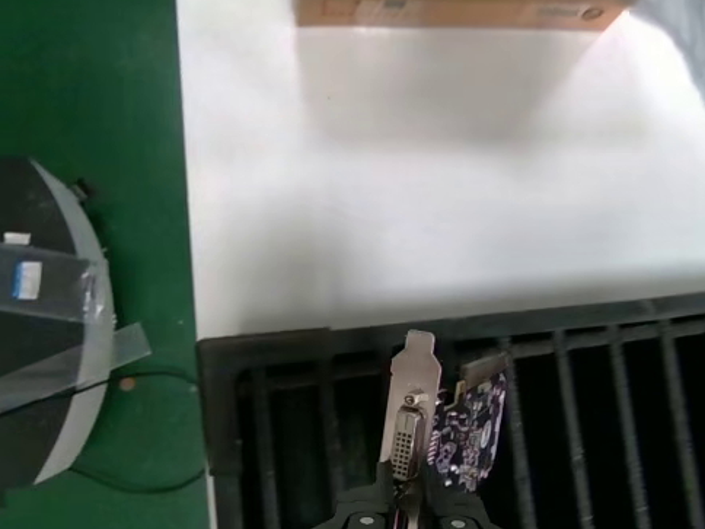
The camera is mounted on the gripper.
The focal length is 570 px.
Q1. How far is pixel (142, 474) from where the picture was taken?
A1. 110.8 cm.

Q2. How far into the scene is pixel (115, 140), counting from the camera?
A2. 120.7 cm.

Q3. Tell me the distance from the viewpoint to pixel (613, 193).
A3. 52.9 cm.

Q4. What's the camera's distance to pixel (375, 295)?
A4. 48.5 cm.

